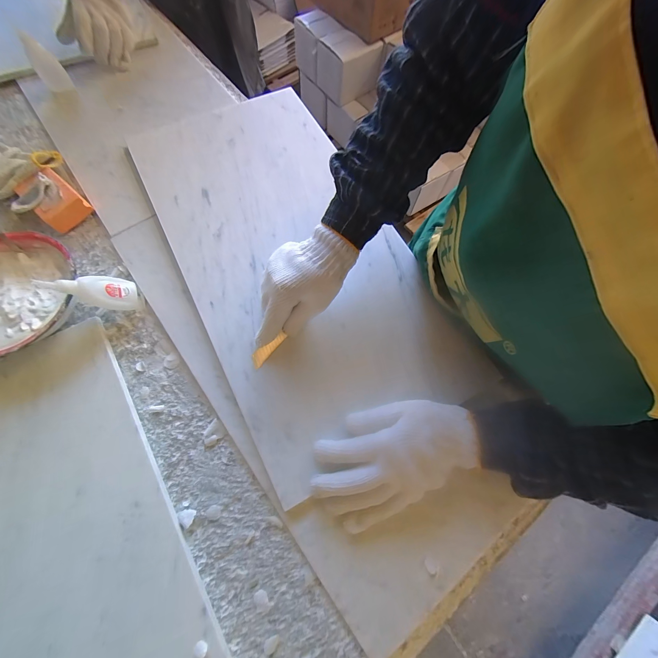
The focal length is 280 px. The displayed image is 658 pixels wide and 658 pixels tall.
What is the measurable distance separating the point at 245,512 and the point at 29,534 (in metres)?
0.217

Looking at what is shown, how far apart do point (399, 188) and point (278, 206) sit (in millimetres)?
209

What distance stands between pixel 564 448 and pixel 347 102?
153.3cm

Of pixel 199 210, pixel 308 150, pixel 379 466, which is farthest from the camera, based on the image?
pixel 308 150

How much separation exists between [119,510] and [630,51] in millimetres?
513

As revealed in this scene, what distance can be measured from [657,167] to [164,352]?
1.484 feet

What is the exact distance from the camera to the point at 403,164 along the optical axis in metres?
0.284

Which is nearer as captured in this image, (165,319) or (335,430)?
(335,430)

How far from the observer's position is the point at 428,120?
0.873ft

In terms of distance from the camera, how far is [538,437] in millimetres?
266

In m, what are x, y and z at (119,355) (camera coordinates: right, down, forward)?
(-0.270, 0.035, 0.367)

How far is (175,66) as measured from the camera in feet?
1.756

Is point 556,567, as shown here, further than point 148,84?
Yes

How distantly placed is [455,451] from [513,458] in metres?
0.051

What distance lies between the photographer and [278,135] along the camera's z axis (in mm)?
482

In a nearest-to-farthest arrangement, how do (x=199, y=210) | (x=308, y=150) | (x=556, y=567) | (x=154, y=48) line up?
(x=199, y=210) < (x=308, y=150) < (x=154, y=48) < (x=556, y=567)

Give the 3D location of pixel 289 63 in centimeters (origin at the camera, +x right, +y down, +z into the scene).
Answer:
(-22.4, -151.5, 162.5)

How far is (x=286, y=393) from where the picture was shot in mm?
347

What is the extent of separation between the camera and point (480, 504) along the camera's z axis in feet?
1.063

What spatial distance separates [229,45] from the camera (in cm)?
74.0

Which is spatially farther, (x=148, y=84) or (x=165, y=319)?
(x=148, y=84)

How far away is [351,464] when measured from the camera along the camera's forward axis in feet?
0.999

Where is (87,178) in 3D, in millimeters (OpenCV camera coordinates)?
(-373, -233, 439)
